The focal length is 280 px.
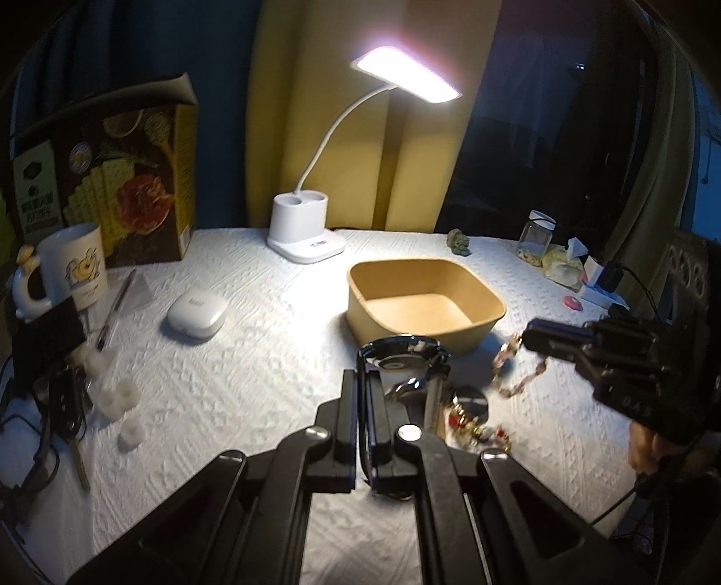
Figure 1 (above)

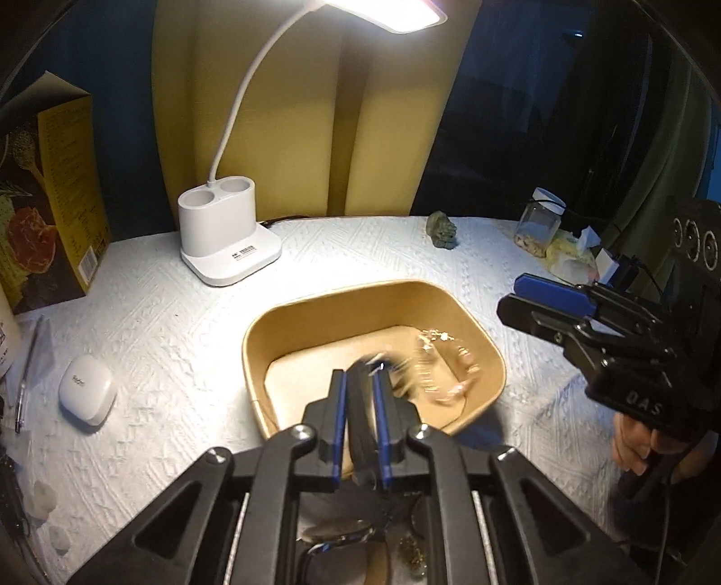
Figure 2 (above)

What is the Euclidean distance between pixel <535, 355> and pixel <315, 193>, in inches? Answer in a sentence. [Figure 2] The distance is about 13.6in.
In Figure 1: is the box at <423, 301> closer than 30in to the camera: Yes.
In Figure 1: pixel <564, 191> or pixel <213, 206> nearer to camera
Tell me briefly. Pixel <213, 206>, by the look of it.
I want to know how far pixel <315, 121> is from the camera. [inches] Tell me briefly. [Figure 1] Looks like 13.2in.
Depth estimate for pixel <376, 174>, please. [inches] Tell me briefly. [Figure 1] Approximately 17.6in.
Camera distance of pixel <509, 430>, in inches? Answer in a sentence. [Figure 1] Pixel <509, 430> sits about 8.4in away.
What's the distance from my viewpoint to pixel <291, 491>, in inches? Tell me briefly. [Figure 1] About 2.1in.
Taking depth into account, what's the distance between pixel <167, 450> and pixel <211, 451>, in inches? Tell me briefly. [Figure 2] approx 4.9in
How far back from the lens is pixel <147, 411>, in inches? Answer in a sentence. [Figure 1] Its depth is about 6.4in.
